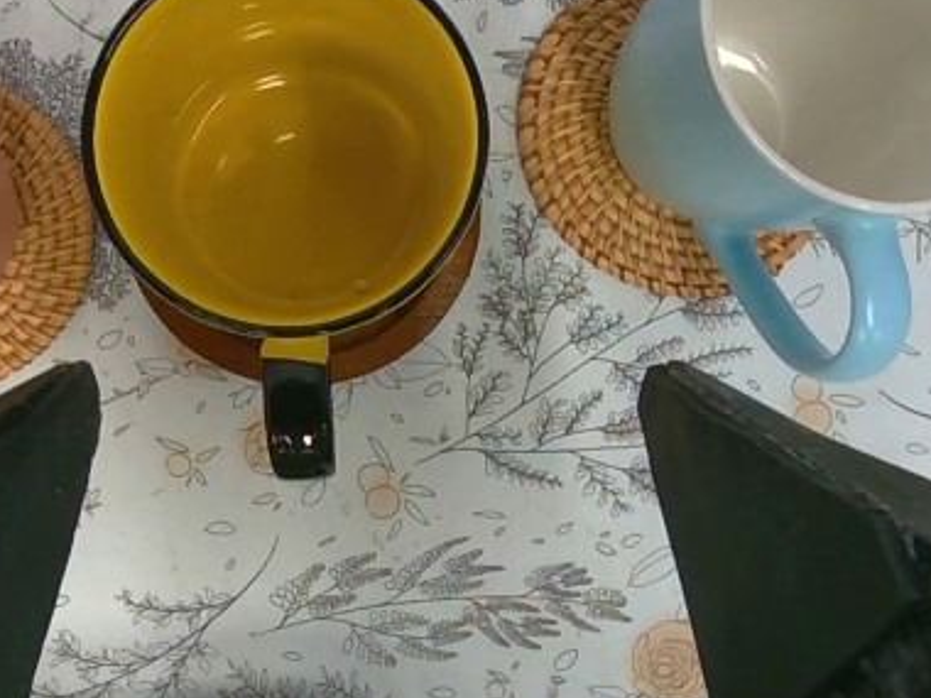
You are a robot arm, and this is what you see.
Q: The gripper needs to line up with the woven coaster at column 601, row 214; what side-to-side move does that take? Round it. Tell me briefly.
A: 7 cm right to line up with the woven coaster at column 601, row 214.
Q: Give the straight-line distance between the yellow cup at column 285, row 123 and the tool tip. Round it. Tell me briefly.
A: 16 cm in a straight line.
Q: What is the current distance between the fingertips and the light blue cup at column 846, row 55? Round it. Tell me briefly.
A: Approximately 19 cm.
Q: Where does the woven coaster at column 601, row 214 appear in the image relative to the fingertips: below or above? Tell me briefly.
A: The woven coaster at column 601, row 214 appears above the fingertips in the image.
